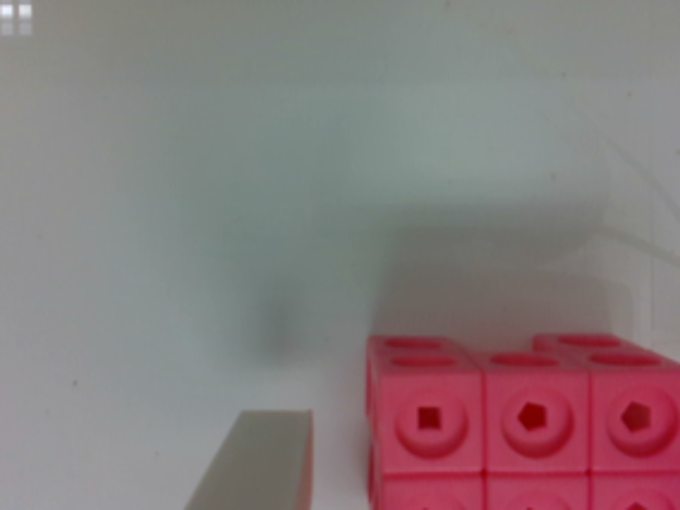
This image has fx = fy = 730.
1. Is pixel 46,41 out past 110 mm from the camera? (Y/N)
Y.
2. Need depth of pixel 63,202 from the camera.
I'd estimate 162 mm.
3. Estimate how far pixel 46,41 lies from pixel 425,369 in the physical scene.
Around 107 mm, point to point.
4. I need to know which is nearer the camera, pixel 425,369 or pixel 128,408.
Looks like pixel 425,369.
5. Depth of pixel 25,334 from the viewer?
It's roughly 163 mm from the lens.
